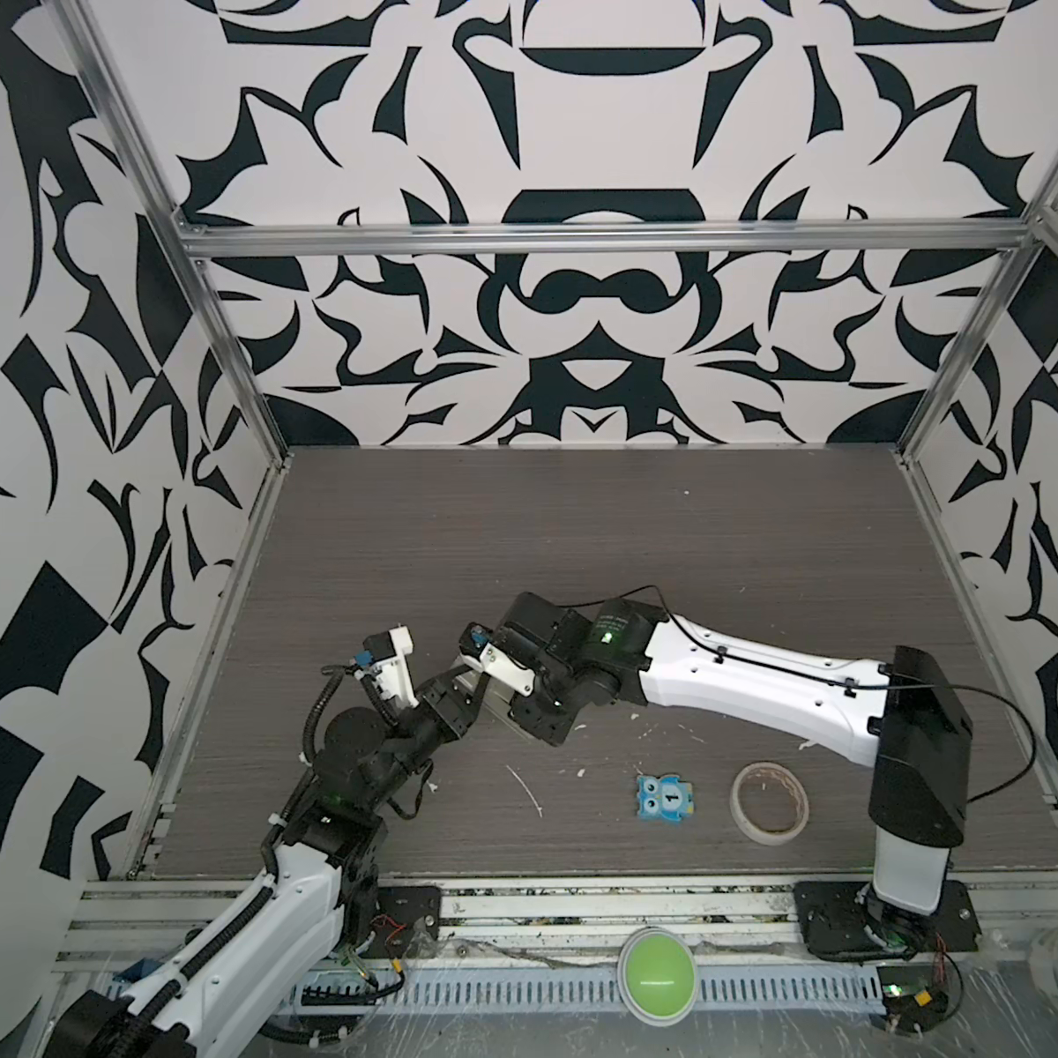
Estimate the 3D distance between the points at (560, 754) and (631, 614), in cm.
39.1
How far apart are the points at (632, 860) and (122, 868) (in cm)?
63.6
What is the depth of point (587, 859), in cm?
80.5
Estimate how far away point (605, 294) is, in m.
1.027
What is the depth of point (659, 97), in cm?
81.7
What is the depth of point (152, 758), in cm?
92.5
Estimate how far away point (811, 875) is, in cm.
79.0
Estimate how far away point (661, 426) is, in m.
1.232
